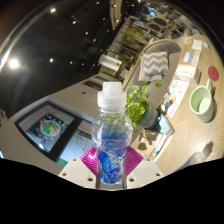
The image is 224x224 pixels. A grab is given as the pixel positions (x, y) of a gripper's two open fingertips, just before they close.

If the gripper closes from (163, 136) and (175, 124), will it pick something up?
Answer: Yes

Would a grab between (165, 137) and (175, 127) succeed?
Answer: No

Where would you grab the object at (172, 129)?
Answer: [[162, 132], [173, 120]]

